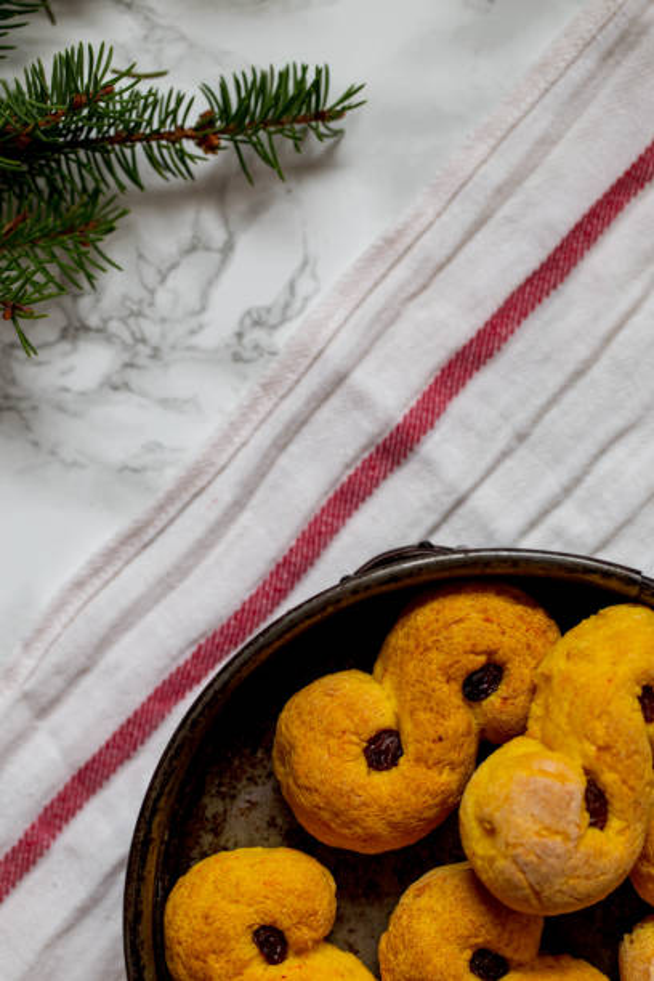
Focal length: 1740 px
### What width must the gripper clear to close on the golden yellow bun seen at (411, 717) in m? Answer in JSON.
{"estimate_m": 0.056}

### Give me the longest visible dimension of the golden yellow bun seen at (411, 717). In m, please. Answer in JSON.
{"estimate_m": 0.100}

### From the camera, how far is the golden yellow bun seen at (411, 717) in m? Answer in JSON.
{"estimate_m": 0.547}

